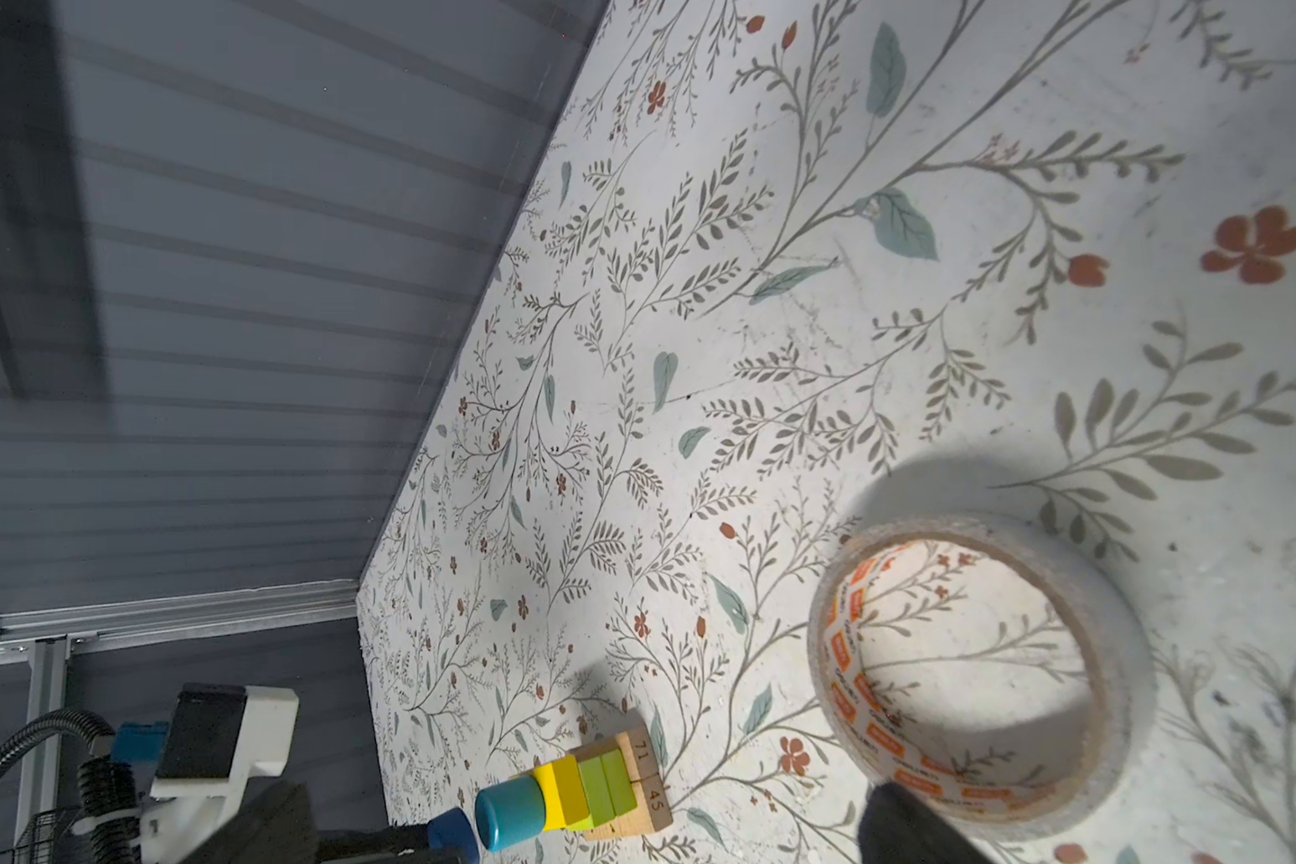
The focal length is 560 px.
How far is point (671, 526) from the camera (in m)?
0.305
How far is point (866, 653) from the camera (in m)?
0.217
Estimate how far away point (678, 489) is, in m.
0.300
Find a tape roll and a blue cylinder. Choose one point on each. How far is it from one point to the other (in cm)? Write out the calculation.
Tape roll: at (977, 644), depth ≈ 18.7 cm
Blue cylinder: at (513, 814), depth ≈ 29.2 cm
Difference in the image plane ≈ 20.1 cm
Depth difference = 29.2 − 18.7 = 10.5 cm
Straight-line distance = √(difference in the image plane² + depth difference²) = √(20.1² + 10.5²) = 22.7 cm
